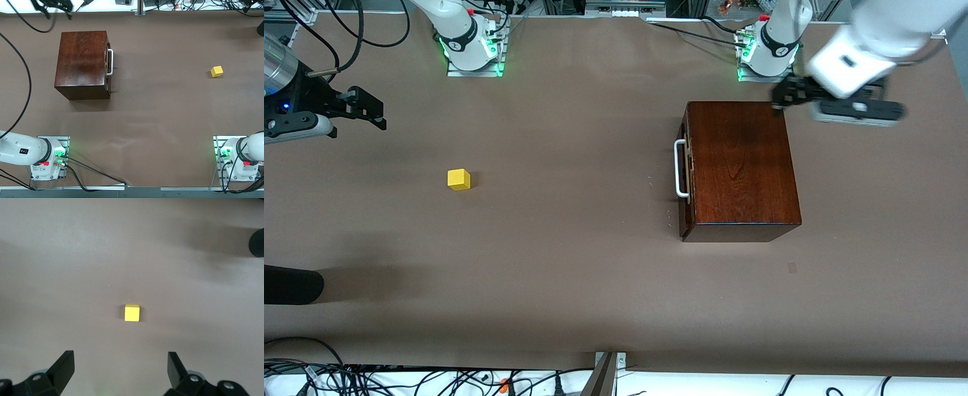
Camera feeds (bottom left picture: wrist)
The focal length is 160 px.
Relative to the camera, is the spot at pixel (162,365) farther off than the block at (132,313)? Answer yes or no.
yes
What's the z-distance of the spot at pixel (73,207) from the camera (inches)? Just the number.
22
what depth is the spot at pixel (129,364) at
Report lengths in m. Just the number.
0.64
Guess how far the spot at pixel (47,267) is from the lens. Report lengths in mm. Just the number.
586
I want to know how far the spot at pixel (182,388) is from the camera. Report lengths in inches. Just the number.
4
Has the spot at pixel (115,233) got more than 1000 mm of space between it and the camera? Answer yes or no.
no
